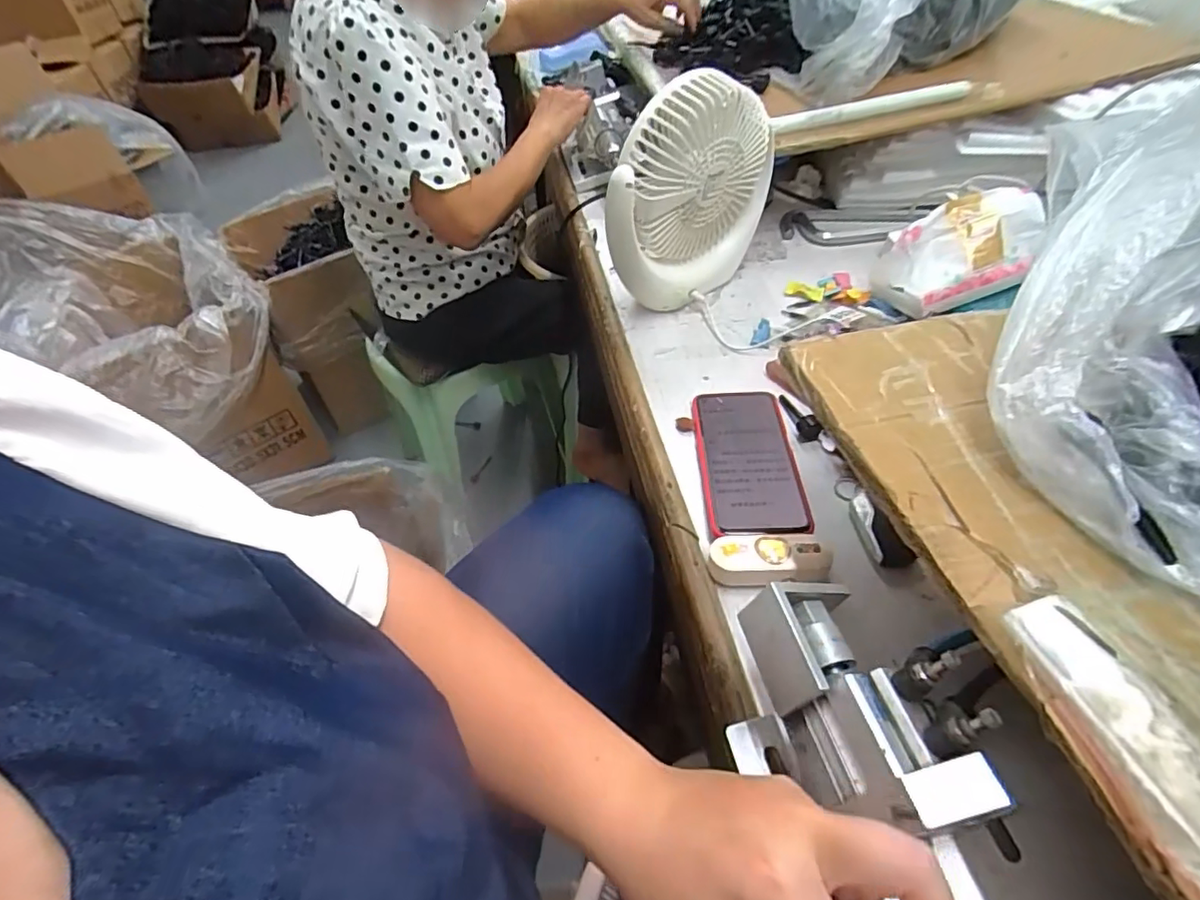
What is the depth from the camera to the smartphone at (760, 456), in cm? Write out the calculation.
Edges: (752, 391), (752, 534)
Real size parallel to the image plane ≈ 12.1 cm
Apparent size = 534 - 391 = 143 px
Focal length ≈ 580 px
Depth = focal length × real size / apparent size = 580 × 12.1 / 143 = 49.1 cm
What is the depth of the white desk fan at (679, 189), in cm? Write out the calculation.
Edges: (735, 79), (640, 304)
Real size parallel to the image plane ≈ 25.2 cm
Apparent size = √((735 - 640)² + (304 - 79)²) = 244 px
Depth = focal length × real size / apparent size = 580 × 25.2 / 244 = 59.9 cm
